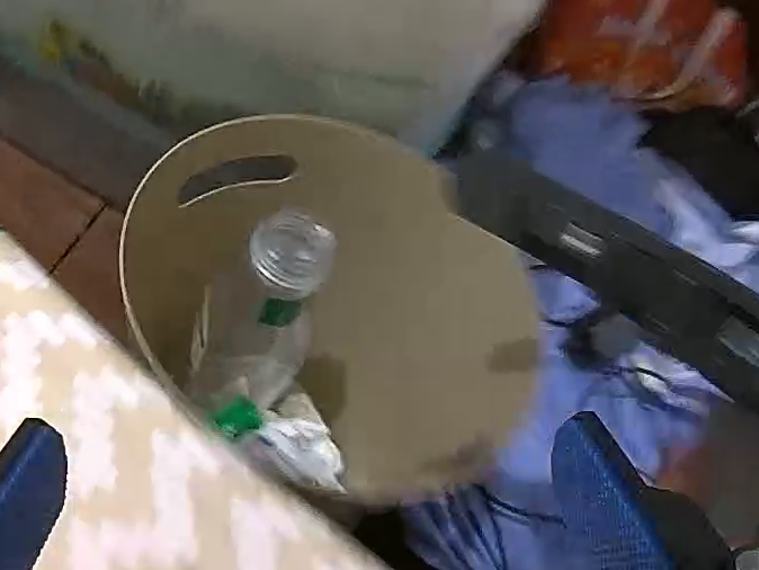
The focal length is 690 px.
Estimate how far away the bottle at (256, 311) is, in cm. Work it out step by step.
Actual size ≈ 6.1 cm
Endpoints: (205, 297), (308, 327)
Apparent size = √((308 − 205)² + (327 − 297)²) = 107 px
Distance = focal length × actual size / apparent size = 690 × 6.1 / 107 = 39.3 cm
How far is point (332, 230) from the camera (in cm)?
42.4
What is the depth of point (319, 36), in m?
0.380
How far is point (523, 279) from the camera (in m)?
0.372
